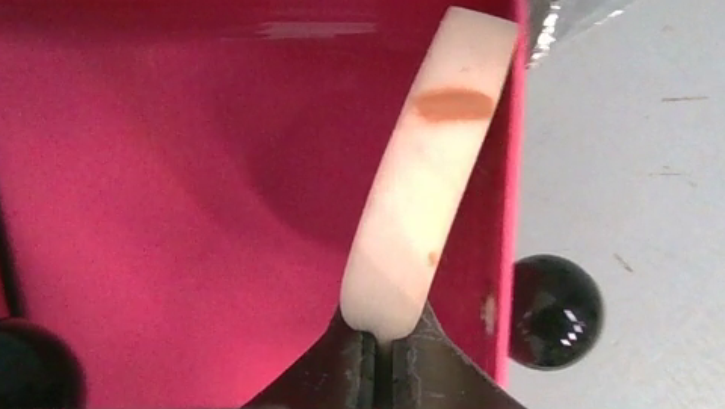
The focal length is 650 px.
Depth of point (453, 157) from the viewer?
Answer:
4.0 inches.
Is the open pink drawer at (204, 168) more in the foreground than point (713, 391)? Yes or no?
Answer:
Yes.
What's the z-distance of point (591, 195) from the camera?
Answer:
9.8 inches.
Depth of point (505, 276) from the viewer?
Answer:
5.8 inches.
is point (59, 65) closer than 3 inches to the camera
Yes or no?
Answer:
No.
